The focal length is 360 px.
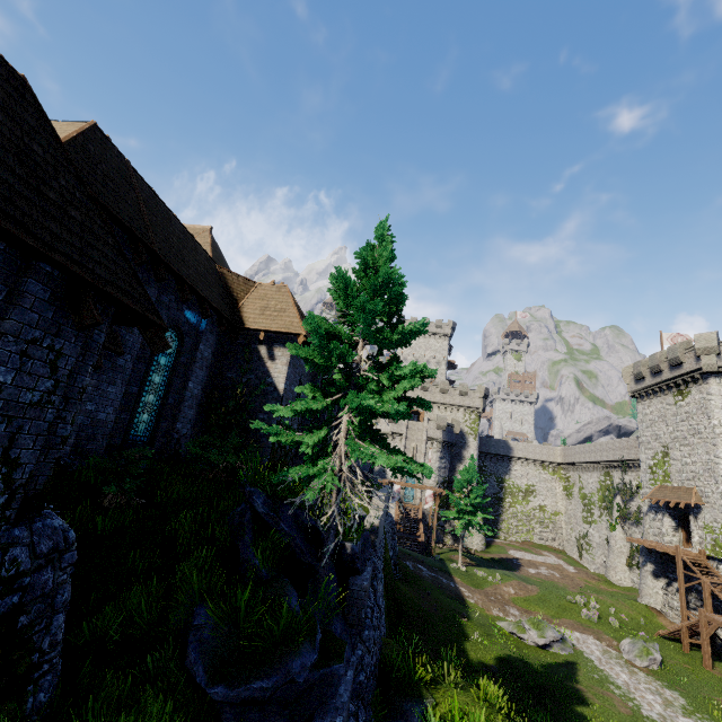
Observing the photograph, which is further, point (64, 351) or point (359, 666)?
point (359, 666)

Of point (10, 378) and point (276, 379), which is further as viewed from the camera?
point (276, 379)

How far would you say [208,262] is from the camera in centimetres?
1571

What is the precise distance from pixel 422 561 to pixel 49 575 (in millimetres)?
32396

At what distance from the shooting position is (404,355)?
7112 centimetres

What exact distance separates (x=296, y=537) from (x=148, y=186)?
1226 centimetres

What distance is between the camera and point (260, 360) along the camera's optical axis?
15.4m

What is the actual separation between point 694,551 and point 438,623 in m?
23.9

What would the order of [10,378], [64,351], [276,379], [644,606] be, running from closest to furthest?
1. [10,378]
2. [64,351]
3. [276,379]
4. [644,606]

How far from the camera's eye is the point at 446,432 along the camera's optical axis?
52.6 metres

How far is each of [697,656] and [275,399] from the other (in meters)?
32.6

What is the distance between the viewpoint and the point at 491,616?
86.1 ft

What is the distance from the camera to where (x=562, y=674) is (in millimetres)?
19047

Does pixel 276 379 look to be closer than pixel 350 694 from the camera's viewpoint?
No

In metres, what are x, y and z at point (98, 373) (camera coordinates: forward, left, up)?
(9.23, 6.71, -0.33)

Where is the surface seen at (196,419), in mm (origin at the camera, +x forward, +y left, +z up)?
(14203, 6458, -2286)

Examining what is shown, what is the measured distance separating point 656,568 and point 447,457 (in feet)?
81.9

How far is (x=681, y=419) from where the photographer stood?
31.7 m

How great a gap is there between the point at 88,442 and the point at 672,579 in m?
43.5

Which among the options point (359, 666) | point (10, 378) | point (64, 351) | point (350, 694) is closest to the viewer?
point (10, 378)

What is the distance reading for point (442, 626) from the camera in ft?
65.2

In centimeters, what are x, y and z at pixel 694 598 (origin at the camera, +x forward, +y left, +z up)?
(2805, -2590, -1845)

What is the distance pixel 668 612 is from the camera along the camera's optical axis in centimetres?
3030
